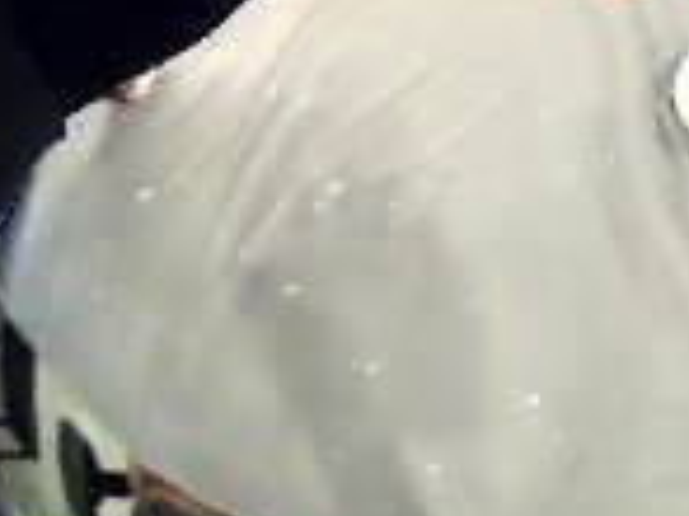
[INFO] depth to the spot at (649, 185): 20.8cm
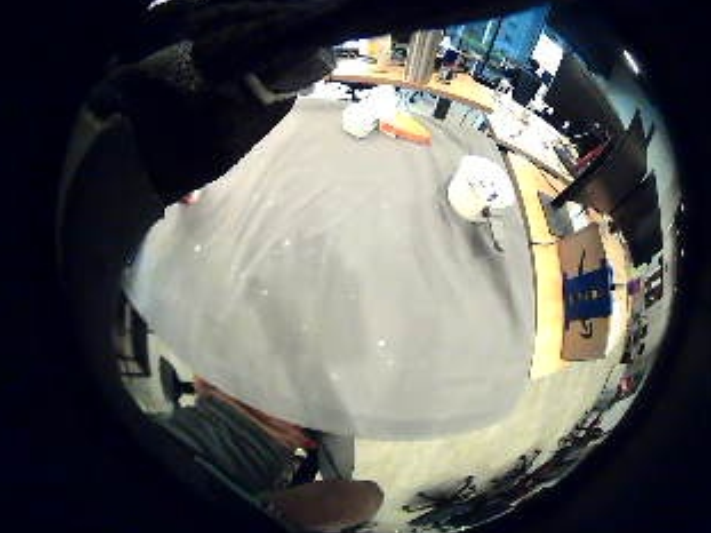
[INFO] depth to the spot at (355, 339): 24.7cm
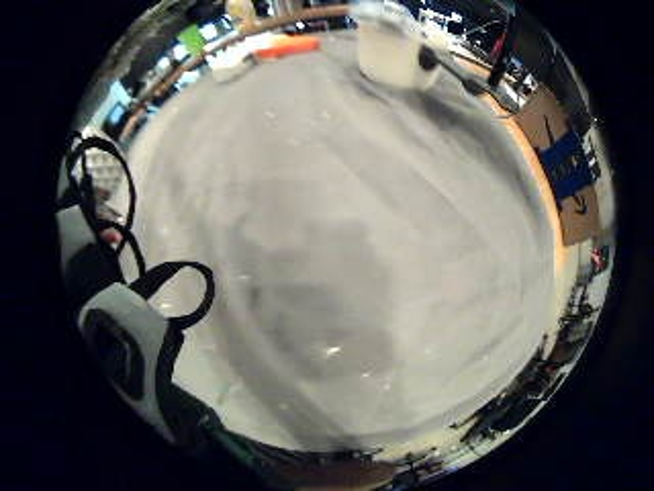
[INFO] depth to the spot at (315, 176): 12.2cm
